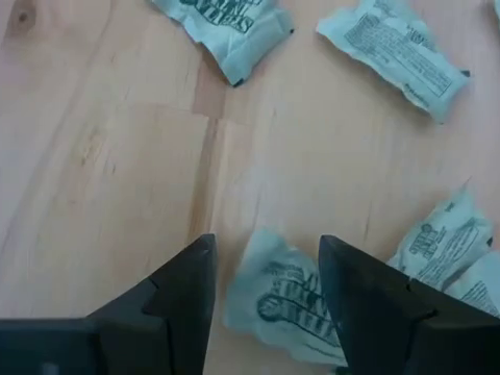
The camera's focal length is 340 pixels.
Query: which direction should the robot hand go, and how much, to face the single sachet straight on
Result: 0.1 inches right; 0.6 inches down.
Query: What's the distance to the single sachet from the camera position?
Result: 4.2 inches.
